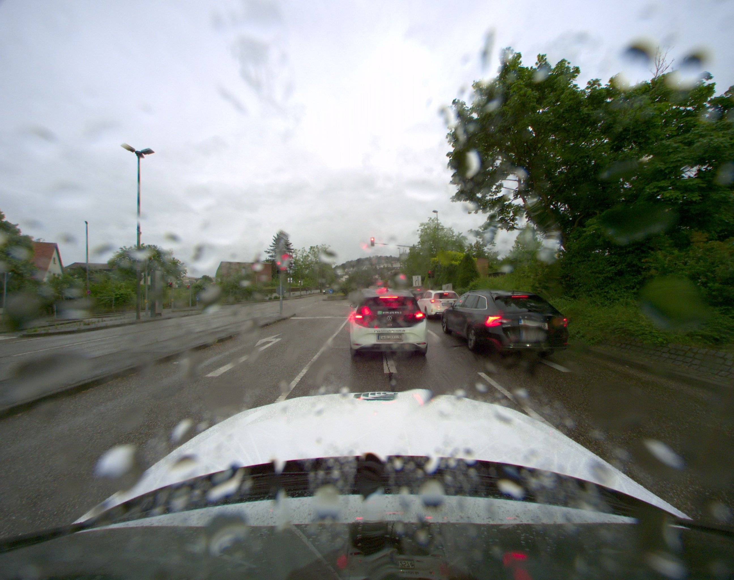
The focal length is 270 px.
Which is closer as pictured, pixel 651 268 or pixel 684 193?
pixel 684 193

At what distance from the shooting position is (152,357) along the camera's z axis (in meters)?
6.00

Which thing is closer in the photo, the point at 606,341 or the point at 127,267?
the point at 606,341

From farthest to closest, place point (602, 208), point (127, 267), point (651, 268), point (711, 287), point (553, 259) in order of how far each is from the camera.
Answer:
point (127, 267)
point (553, 259)
point (602, 208)
point (651, 268)
point (711, 287)

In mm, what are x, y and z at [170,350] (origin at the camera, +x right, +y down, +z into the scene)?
(-4865, 1469, 6616)

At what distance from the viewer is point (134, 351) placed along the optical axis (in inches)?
260

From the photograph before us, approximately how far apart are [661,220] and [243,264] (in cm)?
8128

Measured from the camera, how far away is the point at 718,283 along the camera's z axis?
241 inches

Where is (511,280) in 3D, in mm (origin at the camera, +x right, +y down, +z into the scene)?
(9687, -556, 19084)

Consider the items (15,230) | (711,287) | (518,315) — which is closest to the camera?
(518,315)

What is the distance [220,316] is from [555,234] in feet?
62.0

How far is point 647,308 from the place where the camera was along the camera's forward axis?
6892 mm

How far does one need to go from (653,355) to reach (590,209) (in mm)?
6064

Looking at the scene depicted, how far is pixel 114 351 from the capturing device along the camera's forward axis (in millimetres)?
7313

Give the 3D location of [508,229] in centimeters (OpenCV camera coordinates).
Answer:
(759, -324, 1526)

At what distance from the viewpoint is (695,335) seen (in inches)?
214

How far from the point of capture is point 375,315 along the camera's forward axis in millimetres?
5878

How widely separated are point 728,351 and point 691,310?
6.87 feet

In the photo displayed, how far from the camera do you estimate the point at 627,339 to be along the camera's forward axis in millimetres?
6280

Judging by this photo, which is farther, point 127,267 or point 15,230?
point 127,267

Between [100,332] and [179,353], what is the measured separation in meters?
8.55

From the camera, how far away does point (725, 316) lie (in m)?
5.87

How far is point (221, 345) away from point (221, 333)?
1610 mm
